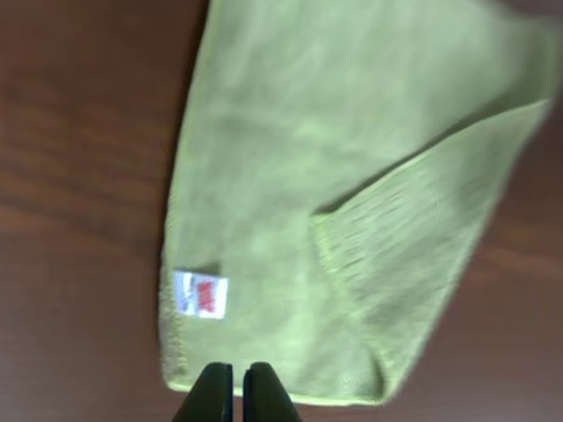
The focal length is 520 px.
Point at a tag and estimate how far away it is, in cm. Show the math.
Pixel: (201, 290)
Opposite edges: (197, 317), (201, 275)
Size in the image = √((201 − 197)² + (317 − 275)²) = 42 px
Actual size ≈ 2.3 cm
Distance = focal length × actual size / size in the image = 520 × 2.3 / 42 = 28.5 cm
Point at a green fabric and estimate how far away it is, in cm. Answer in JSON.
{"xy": [377, 79], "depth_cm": 34.8}
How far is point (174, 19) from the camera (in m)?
0.284
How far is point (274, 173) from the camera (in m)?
0.307
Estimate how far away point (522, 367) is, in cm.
40.4
